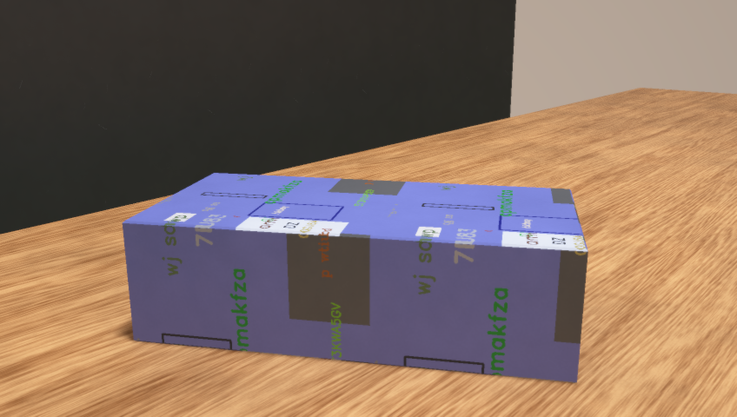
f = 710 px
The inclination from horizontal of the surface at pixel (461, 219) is 0 deg.
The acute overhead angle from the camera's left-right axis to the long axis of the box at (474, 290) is 12 deg.
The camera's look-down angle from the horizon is 16 deg.
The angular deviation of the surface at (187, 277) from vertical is 0 deg.
